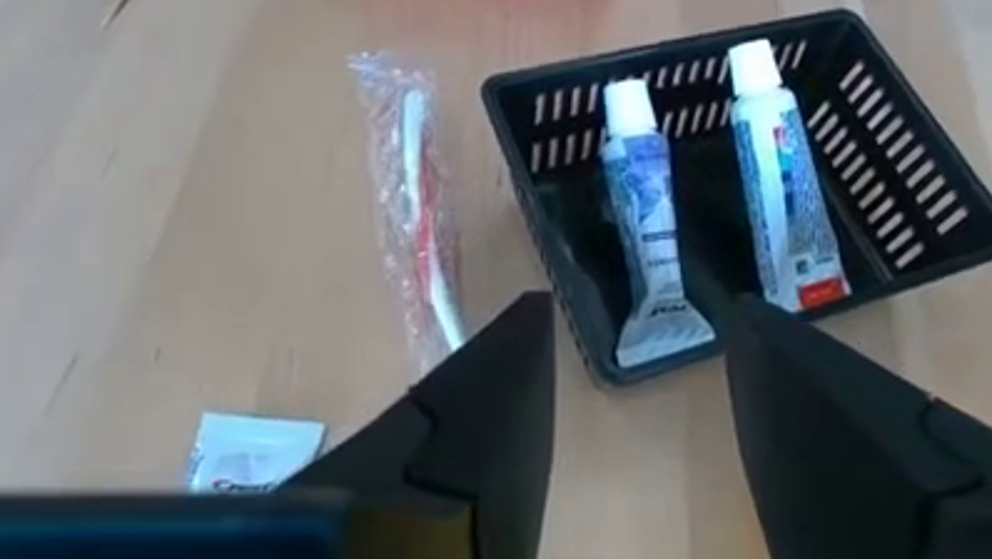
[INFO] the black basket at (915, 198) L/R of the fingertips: right
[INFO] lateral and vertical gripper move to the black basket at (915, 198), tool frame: right by 11.5 cm / down by 5.2 cm
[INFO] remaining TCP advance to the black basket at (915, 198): 18.2 cm
